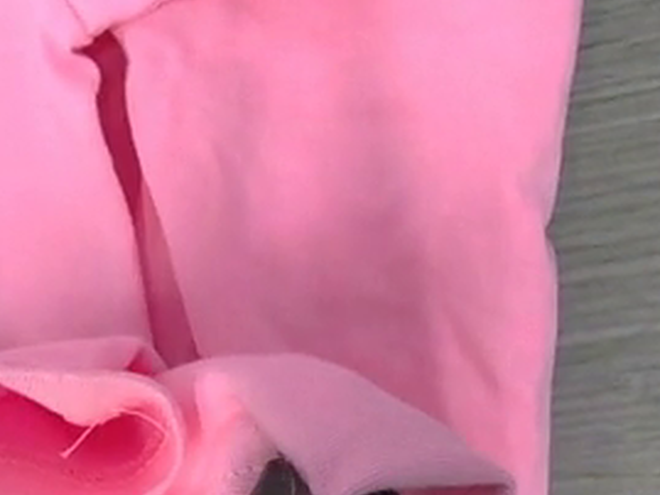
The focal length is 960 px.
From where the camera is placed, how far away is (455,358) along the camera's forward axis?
0.20m

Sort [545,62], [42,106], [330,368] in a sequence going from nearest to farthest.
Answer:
1. [330,368]
2. [545,62]
3. [42,106]

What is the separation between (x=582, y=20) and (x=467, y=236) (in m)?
0.05

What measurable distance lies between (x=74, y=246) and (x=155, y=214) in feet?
0.07

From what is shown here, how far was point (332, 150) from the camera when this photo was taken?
20.8cm

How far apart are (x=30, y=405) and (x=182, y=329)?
0.06 metres

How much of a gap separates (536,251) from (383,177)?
1.39 inches

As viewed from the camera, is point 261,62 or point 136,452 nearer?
point 136,452

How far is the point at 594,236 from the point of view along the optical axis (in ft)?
0.69

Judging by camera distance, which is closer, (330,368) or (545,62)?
(330,368)

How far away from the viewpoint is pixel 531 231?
0.20 metres

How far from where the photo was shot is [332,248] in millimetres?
208

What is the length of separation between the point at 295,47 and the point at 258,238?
4.1 centimetres

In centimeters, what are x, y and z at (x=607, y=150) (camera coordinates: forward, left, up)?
(21.0, -6.0, 2.1)

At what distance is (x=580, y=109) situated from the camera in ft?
0.69

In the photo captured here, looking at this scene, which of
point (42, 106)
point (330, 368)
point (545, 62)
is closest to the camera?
point (330, 368)

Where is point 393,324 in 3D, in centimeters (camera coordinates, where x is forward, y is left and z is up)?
(20.6, -1.4, -1.7)

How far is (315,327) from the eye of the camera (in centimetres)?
20.9

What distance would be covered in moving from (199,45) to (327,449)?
114 millimetres

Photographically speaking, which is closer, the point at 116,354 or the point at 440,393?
the point at 116,354

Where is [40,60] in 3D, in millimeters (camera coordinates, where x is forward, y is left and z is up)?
(220, 64, 41)

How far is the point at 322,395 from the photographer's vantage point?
0.464ft

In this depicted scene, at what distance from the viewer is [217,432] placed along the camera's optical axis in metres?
0.15
